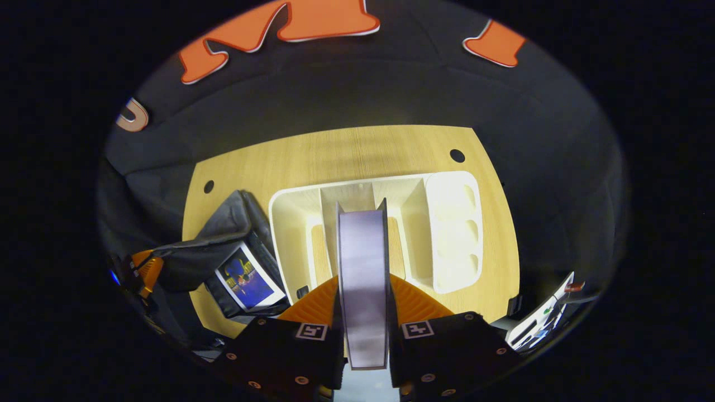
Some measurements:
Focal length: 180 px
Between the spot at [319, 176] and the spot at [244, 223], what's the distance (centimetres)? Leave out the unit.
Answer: 23.3
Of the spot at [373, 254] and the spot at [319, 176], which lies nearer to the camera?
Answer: spot at [373, 254]
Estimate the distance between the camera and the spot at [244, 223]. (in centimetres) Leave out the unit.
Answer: 36.9
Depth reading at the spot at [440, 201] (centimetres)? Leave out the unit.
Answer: 25.5
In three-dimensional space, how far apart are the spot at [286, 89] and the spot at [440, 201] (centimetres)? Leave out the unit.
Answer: 38.1
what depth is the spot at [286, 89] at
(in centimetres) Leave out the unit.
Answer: 26.9
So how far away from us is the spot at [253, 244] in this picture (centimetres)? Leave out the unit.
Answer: 36.5
